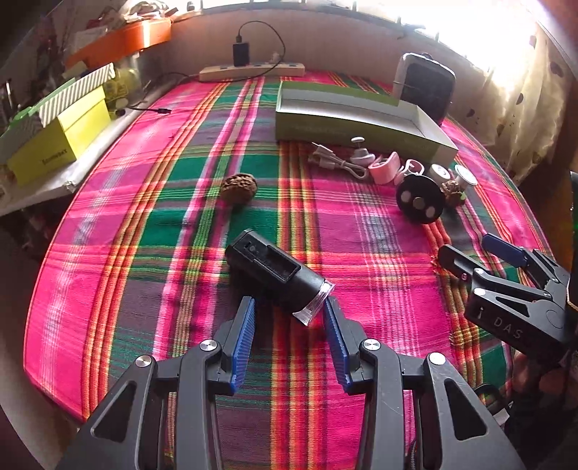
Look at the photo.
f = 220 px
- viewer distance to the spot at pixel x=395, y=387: 5.3 centimeters
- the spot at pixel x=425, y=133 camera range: 27.6 centimeters
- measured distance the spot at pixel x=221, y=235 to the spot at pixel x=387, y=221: 13.3 centimeters
